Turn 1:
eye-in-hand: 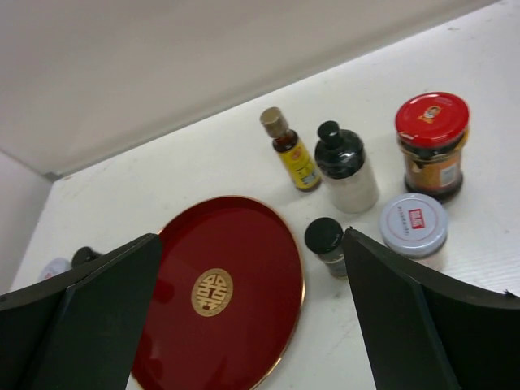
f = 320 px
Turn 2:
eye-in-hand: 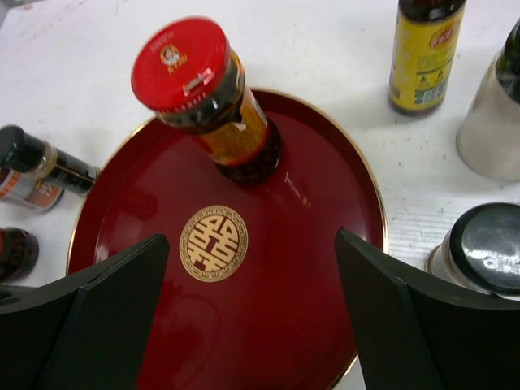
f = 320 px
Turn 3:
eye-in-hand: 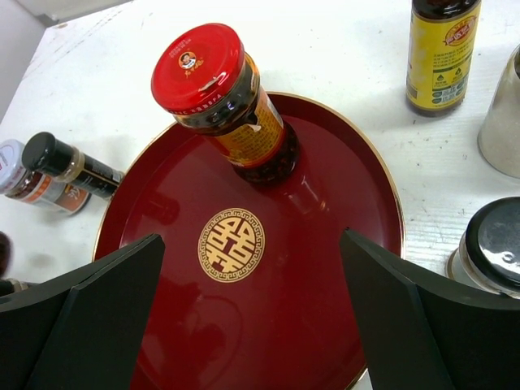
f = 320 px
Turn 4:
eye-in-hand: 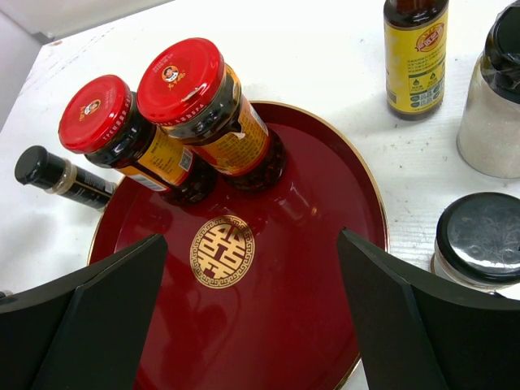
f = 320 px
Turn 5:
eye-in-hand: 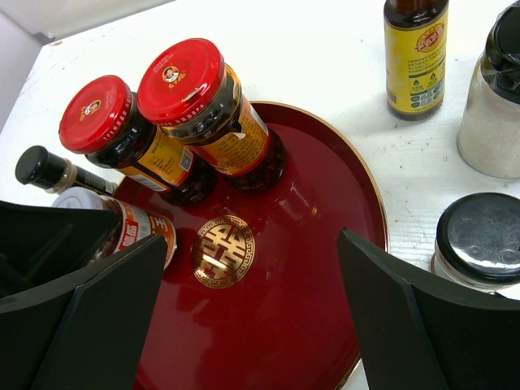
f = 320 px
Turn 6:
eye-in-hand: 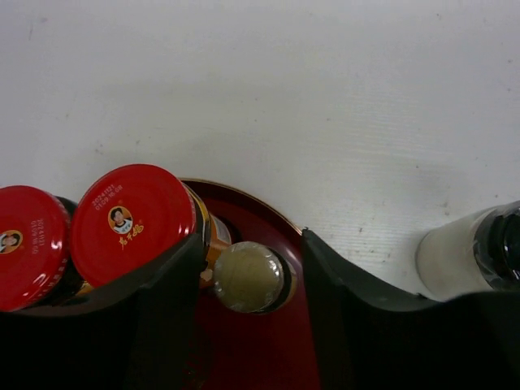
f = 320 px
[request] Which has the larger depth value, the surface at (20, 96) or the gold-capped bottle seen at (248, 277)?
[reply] The surface at (20, 96).
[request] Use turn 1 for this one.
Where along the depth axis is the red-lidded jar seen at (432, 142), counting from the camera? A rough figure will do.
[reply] About 12 inches.
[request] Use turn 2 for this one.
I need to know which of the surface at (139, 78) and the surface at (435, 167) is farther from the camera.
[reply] The surface at (435, 167).
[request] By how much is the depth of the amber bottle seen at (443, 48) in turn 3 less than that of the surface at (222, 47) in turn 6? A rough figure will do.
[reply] 6 inches.
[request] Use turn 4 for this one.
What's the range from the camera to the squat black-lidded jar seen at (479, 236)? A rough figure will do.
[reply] About 5 inches.
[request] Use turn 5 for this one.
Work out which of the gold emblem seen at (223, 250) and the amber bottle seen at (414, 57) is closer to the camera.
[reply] The amber bottle.
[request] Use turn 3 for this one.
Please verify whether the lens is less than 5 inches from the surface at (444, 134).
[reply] Nope.
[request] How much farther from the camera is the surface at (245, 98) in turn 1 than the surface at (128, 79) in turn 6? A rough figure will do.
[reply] 14 inches.
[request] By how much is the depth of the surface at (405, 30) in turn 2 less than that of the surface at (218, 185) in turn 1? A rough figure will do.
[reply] 15 inches.
